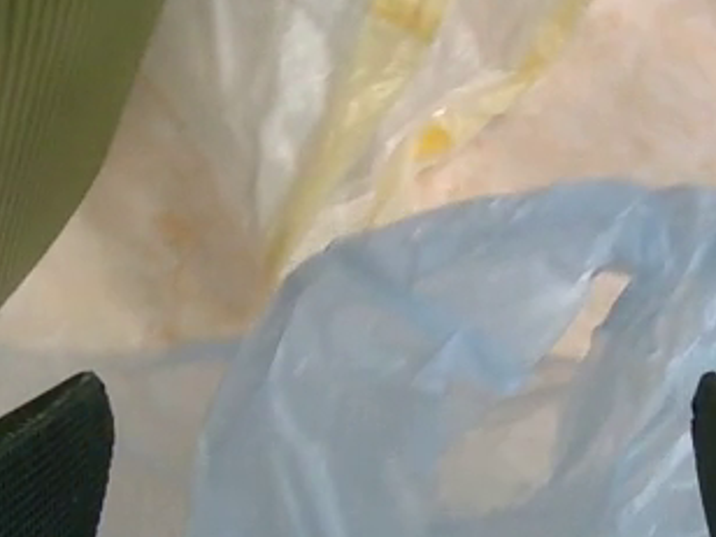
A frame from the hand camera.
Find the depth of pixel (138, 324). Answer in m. 0.422 m
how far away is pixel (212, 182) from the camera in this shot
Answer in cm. 46.9 cm
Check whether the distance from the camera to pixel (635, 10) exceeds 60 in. nope
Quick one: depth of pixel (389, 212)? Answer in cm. 49.1 cm
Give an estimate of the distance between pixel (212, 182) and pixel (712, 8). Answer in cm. 39.2 cm
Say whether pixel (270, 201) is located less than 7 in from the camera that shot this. nope
